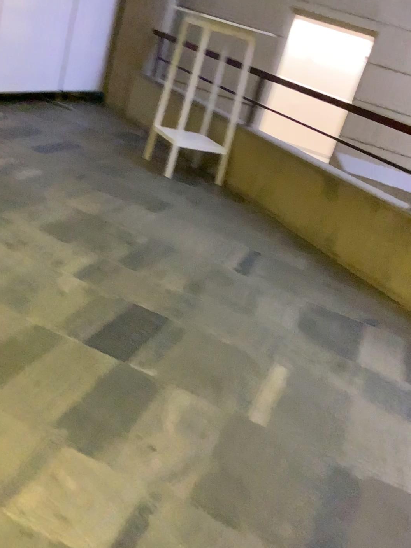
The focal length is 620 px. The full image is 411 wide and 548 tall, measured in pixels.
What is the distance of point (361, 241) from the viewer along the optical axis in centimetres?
385

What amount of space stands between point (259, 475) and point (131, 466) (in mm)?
393

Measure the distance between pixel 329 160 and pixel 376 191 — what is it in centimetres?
53

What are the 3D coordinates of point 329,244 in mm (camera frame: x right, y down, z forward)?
(811, -193, 4069)

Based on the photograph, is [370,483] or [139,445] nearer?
[139,445]

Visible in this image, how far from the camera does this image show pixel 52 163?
4.25 m

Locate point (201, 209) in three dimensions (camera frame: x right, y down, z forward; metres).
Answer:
(-0.03, -0.44, 4.22)

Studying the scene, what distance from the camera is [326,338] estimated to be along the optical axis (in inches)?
114

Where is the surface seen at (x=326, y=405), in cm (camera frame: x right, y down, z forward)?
(45, 49, 234)

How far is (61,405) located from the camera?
1877mm

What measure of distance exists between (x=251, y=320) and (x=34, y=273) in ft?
3.21

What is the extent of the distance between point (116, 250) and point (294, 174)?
5.91ft

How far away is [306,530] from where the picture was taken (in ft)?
5.54

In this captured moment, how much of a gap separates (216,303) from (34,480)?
1468 mm

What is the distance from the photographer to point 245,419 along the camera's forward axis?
209 cm

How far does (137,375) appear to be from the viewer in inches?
84.1

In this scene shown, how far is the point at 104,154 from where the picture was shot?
488 cm

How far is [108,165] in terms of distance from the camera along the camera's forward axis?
4.57 meters

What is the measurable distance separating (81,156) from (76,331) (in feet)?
8.49
